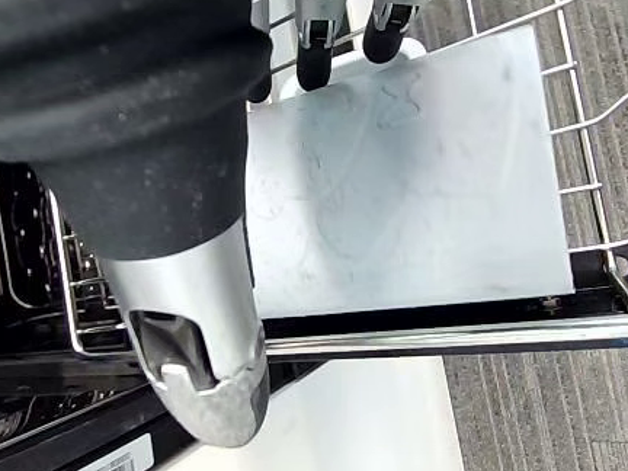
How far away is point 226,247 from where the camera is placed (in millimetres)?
65

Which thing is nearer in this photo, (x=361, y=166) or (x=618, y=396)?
(x=361, y=166)

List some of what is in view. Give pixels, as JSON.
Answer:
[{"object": "cup", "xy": [349, 64]}]

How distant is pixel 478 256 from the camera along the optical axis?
0.158m

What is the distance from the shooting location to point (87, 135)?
47mm

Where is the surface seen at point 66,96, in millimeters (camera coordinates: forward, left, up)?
(46, 28, 16)

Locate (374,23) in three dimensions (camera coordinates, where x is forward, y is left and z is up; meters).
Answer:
(0.164, -0.021, 0.077)

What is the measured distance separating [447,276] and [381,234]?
0.086 ft

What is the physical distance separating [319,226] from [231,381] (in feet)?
0.354

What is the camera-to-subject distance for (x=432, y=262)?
0.164 meters

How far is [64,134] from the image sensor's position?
0.047 m

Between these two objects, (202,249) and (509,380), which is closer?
(202,249)

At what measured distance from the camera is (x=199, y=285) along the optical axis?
6.4 cm

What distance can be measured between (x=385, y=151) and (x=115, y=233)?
0.128 metres

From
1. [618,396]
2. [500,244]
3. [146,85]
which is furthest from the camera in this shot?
[618,396]

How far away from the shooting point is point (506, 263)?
0.509 ft

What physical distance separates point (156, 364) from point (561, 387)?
23.89 inches

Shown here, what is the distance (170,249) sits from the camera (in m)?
0.060
